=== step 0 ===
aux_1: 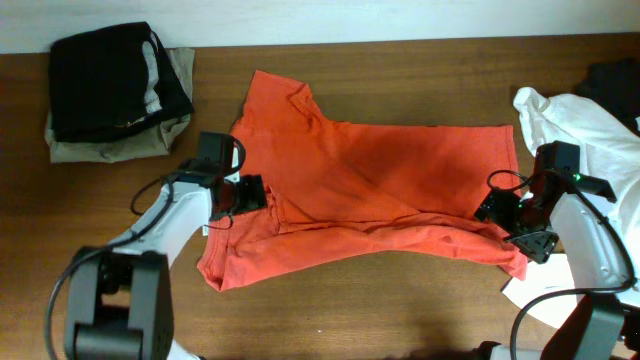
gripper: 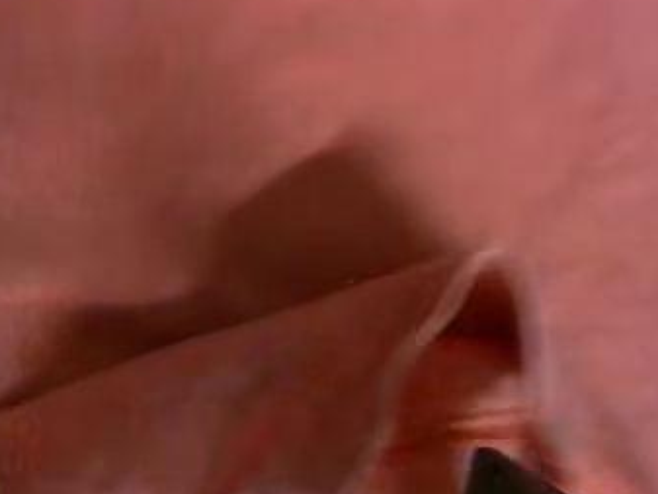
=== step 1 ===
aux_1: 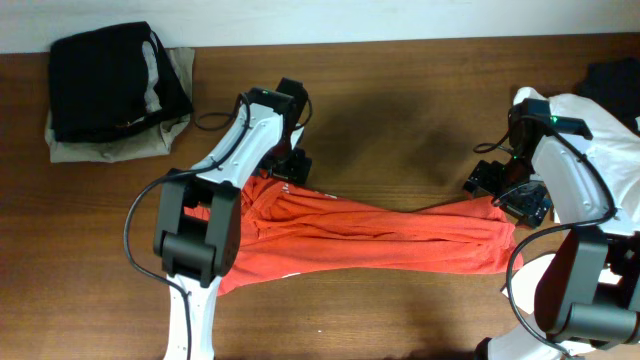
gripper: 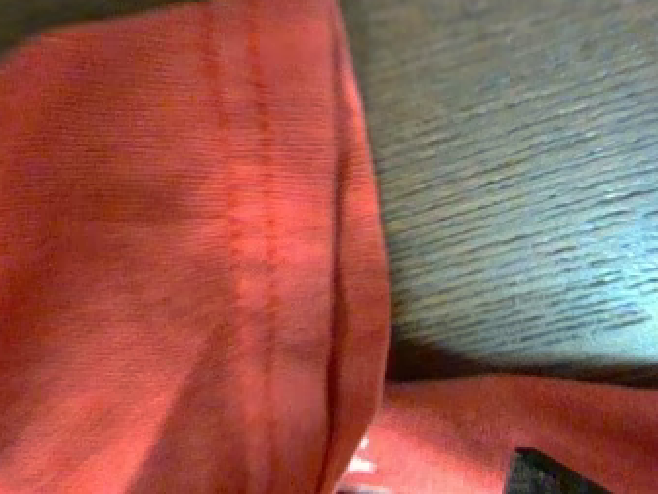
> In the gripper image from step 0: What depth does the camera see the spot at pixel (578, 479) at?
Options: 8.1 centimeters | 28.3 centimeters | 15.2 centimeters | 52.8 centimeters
15.2 centimeters
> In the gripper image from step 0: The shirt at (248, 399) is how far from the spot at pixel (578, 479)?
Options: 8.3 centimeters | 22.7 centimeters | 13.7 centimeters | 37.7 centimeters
8.3 centimeters
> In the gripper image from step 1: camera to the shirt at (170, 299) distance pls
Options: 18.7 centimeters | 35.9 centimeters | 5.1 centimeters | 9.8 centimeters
9.8 centimeters
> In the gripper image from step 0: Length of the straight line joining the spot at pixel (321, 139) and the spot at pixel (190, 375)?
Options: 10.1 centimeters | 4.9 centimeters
4.9 centimeters
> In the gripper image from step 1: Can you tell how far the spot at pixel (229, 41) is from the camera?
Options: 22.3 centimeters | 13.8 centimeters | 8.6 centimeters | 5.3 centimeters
8.6 centimeters
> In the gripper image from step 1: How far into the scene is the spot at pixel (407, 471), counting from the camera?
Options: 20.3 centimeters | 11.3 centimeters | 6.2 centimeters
11.3 centimeters
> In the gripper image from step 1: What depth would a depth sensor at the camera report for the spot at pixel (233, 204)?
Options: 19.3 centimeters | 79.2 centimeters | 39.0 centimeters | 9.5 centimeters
9.5 centimeters
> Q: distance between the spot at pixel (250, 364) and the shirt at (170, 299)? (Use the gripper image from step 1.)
1.7 centimeters
